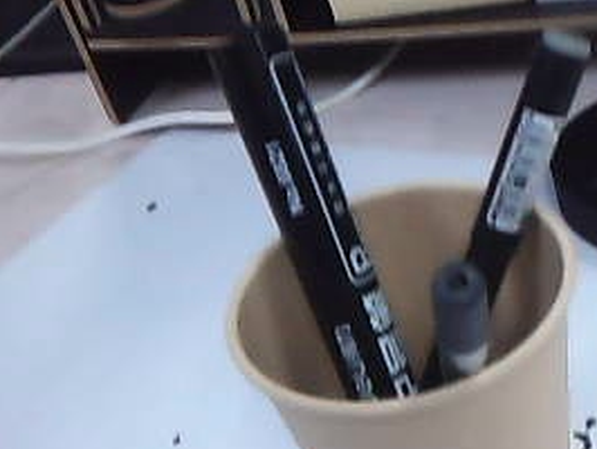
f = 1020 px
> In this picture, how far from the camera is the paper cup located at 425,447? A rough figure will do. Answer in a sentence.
It's 19cm away.
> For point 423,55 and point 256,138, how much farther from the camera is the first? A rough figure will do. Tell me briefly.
By about 28cm.
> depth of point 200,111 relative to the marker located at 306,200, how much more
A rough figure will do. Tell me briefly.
About 29cm.
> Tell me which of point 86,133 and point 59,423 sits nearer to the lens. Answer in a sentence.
Point 59,423 is in front.
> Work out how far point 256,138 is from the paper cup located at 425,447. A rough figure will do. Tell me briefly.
~8cm
